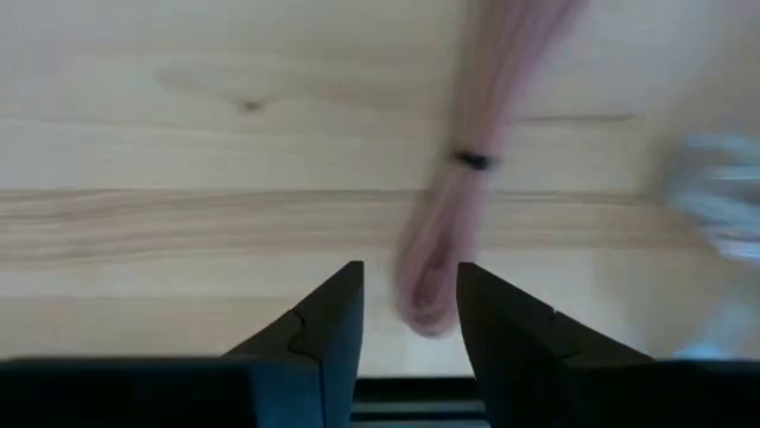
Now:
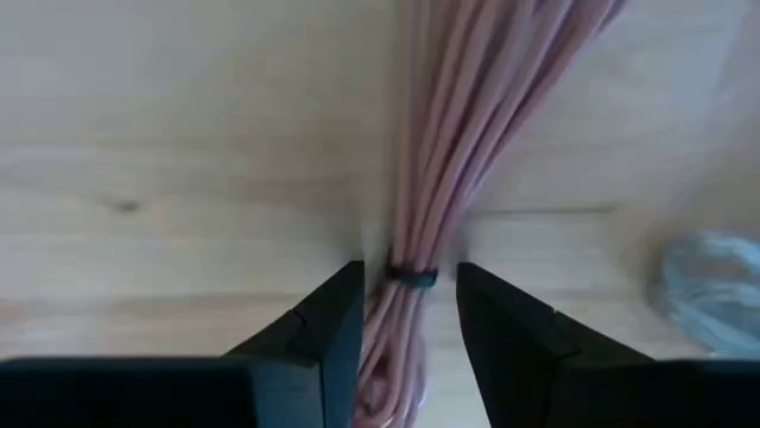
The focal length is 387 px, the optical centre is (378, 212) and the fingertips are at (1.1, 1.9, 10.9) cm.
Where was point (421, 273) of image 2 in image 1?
[482, 161]
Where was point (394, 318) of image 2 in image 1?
[452, 205]
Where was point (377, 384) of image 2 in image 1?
[431, 274]
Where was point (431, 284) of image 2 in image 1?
[491, 169]
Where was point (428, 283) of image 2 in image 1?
[487, 167]
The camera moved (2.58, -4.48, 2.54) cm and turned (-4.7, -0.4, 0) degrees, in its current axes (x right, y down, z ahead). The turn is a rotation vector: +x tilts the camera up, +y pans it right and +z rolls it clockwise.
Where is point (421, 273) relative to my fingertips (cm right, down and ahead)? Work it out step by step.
Match in image 1: (482, 161)
Lens distortion: small
With the camera's turn undone = (482, 161) rotated by (4.7, 0.4, 0) degrees = (486, 128)
Parallax in y = 128 − 273 = -145 px
Pixels from centre = 128 − 212 = -84 px
Depth = (focal length × move down − pixels from centre × move ahead) / parallax = (387 × (-4.48) − (-84) × 2.54) / (-145) = (-1733.76 − (-213.36)) / (-145) = -1520.4 / (-145) = 10.5 cm
Right of the camera = (x − centre x) × depth / focal length = (421 − 378) × 10.5 / 387 = 1.2 cm
Down from the camera = (y − centre y) × depth / focal length = (273 − 212) × 10.5 / 387 = 1.7 cm
From the fingertips = (right, down, depth) − fingertips = (1.2, 1.7, 10.5) − (1.1, 1.9, 10.9) = (0.1, -0.2, -0.4) cm
Between the fingers? yes
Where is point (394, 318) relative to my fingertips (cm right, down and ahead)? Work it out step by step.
Match in image 1: (452, 205)
Lens distortion: small
With the camera's turn undone = (452, 205) rotated by (4.7, 0.4, 0) degrees = (455, 173)
Parallax in y = 173 − 318 = -145 px
Pixels from centre = 173 − 212 = -39 px
Depth = (focal length × move down − pixels from centre × move ahead) / parallax = (387 × (-4.48) − (-39) × 2.54) / (-145) = (-1733.76 − (-99.06)) / (-145) = -1634.7 / (-145) = 11.3 cm
Right of the camera = (x − centre x) × depth / focal length = (394 − 378) × 11.3 / 387 = 0.5 cm
Down from the camera = (y − centre y) × depth / focal length = (318 − 212) × 11.3 / 387 = 3.1 cm
From the fingertips = (right, down, depth) − fingertips = (0.5, 3.1, 11.3) − (1.1, 1.9, 10.9) = (-0.6, 1.2, 0.4) cm
Between the fingers? maybe
